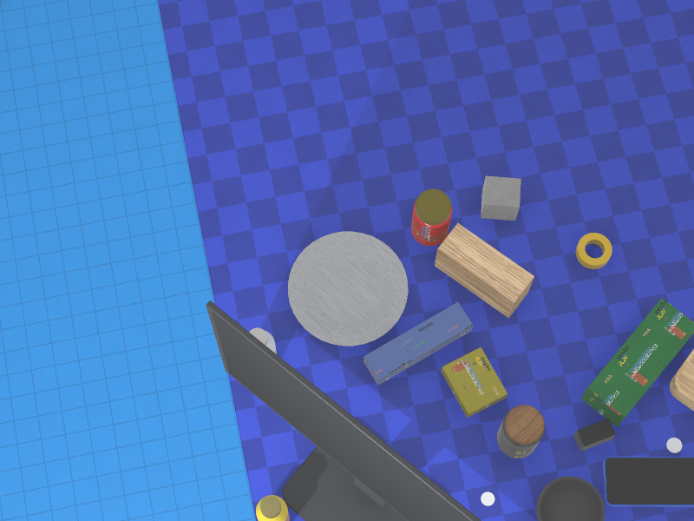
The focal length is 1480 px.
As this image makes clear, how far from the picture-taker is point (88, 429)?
321.2cm

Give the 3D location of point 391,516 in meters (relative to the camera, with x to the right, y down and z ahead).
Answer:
(0.068, 0.391, 2.257)

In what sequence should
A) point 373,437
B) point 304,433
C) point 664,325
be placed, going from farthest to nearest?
point 664,325, point 304,433, point 373,437

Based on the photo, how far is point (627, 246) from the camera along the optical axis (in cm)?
241.1

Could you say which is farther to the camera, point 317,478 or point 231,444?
point 231,444

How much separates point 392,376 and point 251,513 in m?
0.94

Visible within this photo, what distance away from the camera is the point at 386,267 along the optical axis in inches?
93.96

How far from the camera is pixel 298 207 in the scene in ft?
7.98

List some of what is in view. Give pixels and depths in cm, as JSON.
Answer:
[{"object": "plate", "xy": [348, 288], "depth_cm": 238.1}]

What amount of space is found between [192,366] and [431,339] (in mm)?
1057

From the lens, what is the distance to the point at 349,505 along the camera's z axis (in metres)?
2.26

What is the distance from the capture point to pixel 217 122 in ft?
8.14

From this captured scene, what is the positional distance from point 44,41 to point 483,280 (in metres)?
1.63

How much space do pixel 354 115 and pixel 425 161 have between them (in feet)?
0.48

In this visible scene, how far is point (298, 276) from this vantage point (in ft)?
7.81

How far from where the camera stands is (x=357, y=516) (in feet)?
7.40

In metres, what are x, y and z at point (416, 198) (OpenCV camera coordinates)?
(0.115, -0.102, 2.437)

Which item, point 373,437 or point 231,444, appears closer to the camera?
point 373,437
